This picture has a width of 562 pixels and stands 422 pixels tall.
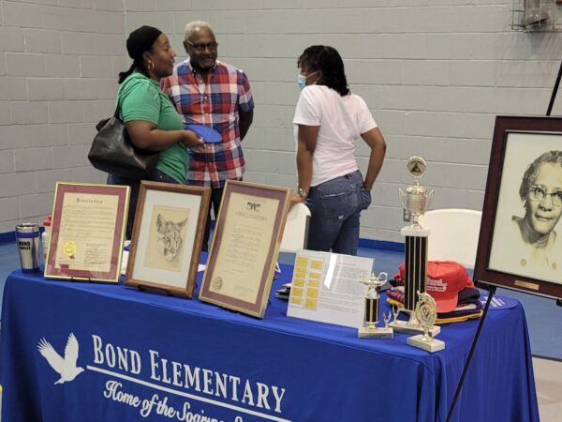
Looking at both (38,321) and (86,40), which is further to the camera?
(86,40)

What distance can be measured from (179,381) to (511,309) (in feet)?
3.00

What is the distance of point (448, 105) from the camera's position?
5294 millimetres

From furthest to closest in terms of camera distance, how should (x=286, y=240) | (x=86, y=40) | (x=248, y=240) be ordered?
(x=86, y=40)
(x=286, y=240)
(x=248, y=240)

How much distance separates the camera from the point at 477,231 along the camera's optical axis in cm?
281

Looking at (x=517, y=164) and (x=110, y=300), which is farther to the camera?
(x=110, y=300)

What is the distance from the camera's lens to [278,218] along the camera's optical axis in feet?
6.52

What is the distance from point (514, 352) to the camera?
2.13m

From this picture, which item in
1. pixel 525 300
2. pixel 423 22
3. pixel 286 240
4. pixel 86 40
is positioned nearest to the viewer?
pixel 286 240

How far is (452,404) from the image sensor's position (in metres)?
1.69

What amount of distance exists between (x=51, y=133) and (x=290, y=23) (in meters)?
2.12

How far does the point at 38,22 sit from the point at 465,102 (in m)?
3.31

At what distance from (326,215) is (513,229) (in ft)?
4.88

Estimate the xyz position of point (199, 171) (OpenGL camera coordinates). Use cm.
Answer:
(-39, 19, -374)

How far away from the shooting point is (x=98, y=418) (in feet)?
7.47

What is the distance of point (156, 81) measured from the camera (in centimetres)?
323

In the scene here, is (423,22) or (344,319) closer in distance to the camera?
(344,319)

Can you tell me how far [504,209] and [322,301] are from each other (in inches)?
19.6

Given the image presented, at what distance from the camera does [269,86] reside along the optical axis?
5.97m

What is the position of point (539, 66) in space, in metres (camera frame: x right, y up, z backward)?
(1.61, 0.90, -4.93)

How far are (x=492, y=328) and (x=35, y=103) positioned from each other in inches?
193

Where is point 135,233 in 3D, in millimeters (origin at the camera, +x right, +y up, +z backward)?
(-425, -67, -2257)

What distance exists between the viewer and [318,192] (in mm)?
3217
